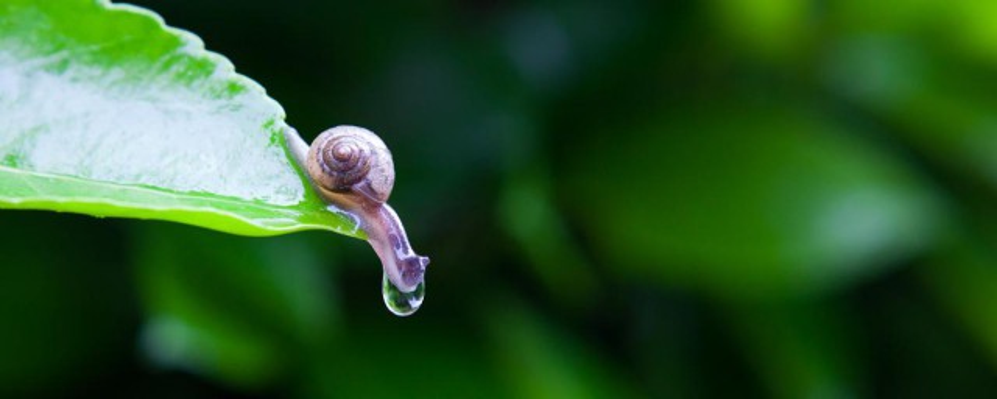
From where the picture was taken, the snail shell at (351, 164) is about 15.3 centimetres away.
The distance between the camera and the snail at (362, 194) comes out to 15.4 centimetres.
Between the snail shell at (351, 164) and the snail at (362, 194), the distance is 0.3 centimetres.
